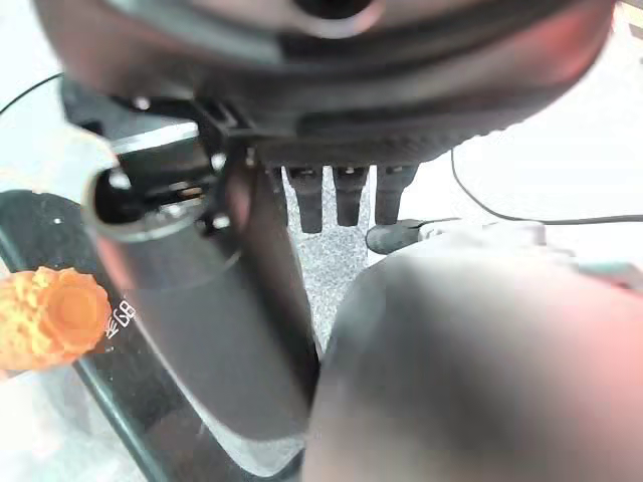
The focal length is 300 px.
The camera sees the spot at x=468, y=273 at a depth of 9.0 cm.
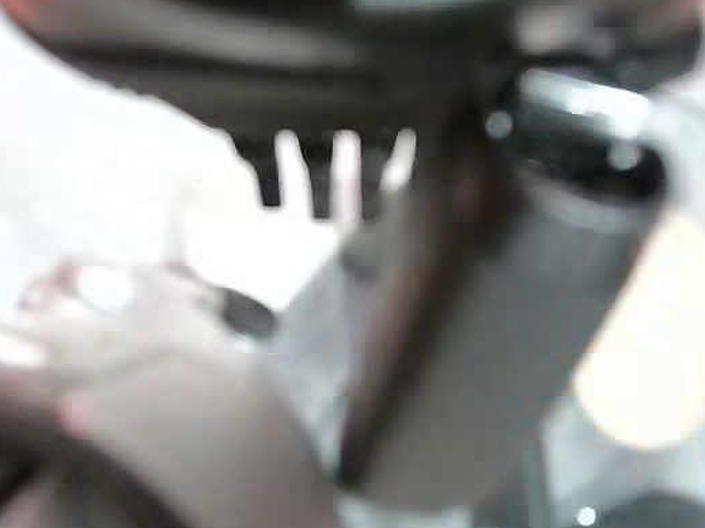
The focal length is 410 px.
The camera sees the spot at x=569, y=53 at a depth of 4.9 cm.
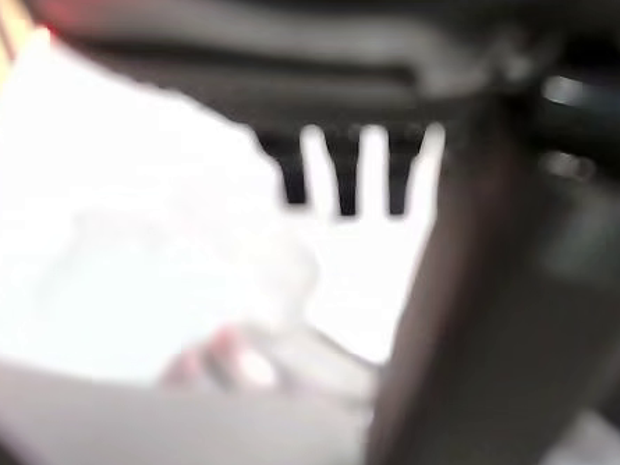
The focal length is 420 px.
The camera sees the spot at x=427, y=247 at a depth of 7.5 cm.
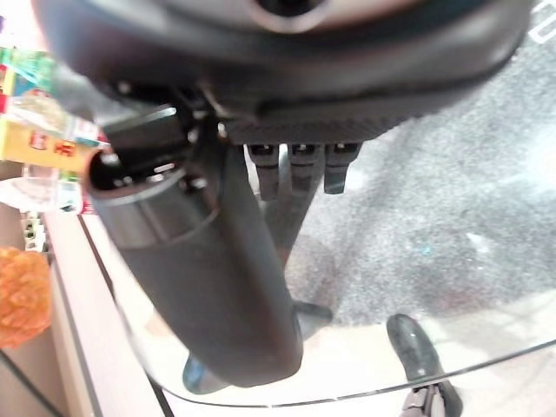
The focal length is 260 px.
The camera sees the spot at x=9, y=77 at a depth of 37.2 cm.
